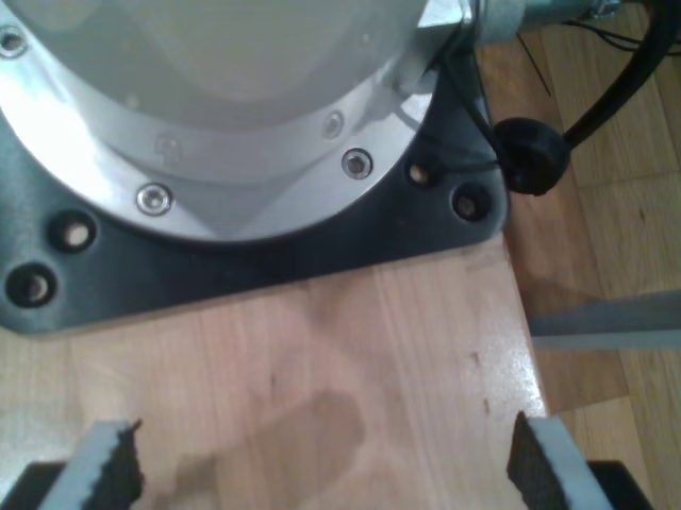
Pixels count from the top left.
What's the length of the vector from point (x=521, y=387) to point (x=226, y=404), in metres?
roughly 0.087 metres
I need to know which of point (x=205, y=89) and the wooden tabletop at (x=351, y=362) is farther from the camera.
the wooden tabletop at (x=351, y=362)
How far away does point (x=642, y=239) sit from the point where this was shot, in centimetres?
roughly 108.7 centimetres
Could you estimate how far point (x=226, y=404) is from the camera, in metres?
roughly 0.181 metres
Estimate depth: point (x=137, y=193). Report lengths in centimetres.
roughly 15.2 centimetres
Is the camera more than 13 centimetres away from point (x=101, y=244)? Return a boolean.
true
